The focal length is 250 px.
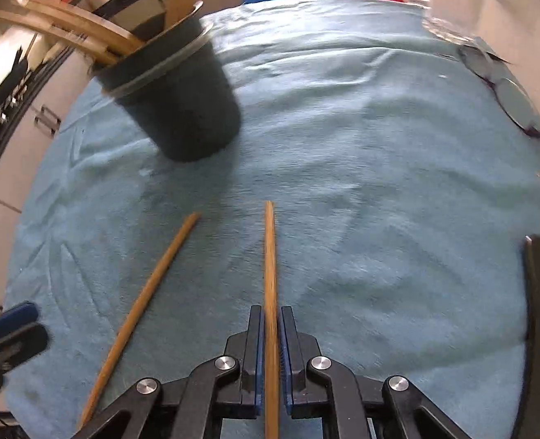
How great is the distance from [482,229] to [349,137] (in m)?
0.110

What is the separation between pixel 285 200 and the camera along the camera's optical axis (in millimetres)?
154

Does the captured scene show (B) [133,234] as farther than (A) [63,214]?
No

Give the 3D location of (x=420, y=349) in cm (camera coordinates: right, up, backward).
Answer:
(8.1, -6.6, -10.3)

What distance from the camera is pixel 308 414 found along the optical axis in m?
0.060

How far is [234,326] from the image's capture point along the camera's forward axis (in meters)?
0.130

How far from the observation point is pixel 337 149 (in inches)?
6.32

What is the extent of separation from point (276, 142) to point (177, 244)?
0.319ft

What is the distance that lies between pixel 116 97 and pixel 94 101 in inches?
11.55

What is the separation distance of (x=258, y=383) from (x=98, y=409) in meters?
0.171

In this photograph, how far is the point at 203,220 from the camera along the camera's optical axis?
16.1 cm

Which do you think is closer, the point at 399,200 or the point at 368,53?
the point at 399,200

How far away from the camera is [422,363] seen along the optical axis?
3.91 inches

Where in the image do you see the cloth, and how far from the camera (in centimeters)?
[374,211], 13.9 centimeters

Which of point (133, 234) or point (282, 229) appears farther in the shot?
point (133, 234)

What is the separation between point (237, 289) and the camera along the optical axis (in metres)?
0.138

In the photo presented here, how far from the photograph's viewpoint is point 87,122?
0.906 ft

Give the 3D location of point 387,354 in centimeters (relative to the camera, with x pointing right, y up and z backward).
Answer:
(6.2, -6.8, -10.7)

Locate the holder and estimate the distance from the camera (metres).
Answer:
(185, 100), 0.135 metres
